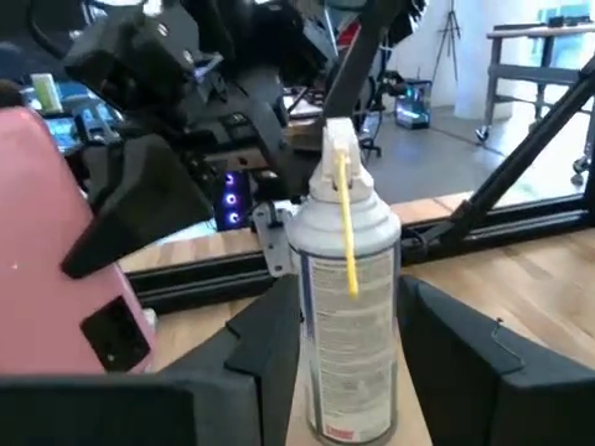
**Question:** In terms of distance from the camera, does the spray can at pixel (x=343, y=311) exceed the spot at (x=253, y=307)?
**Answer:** yep

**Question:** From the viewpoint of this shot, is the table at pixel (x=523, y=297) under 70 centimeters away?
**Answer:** yep

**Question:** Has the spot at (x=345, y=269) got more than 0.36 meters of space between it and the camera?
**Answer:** nope

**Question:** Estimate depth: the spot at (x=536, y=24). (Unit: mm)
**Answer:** The depth is 3114 millimeters.

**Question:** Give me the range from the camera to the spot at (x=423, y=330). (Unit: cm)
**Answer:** About 8.5 centimeters from the camera.

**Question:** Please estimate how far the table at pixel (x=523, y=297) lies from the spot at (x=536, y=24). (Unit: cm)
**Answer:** I get 359.9 centimeters.

